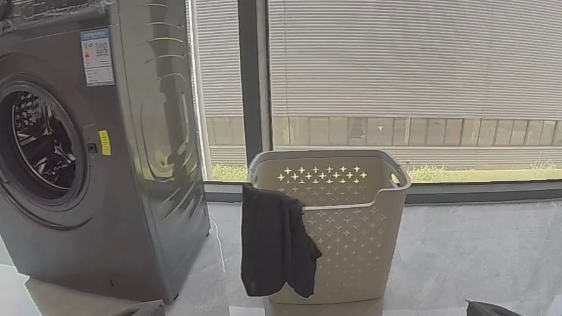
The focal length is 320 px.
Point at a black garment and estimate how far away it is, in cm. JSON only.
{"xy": [277, 240], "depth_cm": 67.3}
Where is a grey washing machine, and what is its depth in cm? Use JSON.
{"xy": [84, 126], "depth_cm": 60.1}
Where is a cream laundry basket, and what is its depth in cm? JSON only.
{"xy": [339, 221], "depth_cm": 69.9}
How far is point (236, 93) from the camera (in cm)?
118.7
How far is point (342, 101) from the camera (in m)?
1.204
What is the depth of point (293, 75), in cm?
117.3
